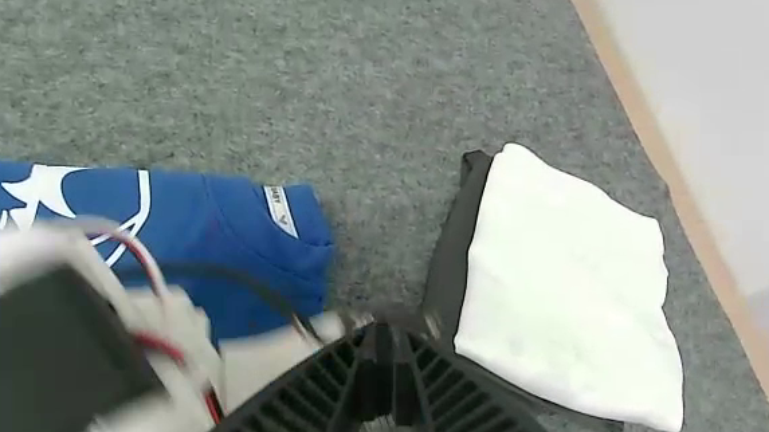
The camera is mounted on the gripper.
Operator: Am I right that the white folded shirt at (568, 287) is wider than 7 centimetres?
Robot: yes
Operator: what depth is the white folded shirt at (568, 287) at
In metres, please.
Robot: 0.391 metres
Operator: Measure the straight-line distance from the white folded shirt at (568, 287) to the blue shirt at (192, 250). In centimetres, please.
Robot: 22.7 centimetres
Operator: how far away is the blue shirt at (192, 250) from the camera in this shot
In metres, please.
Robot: 0.318 metres
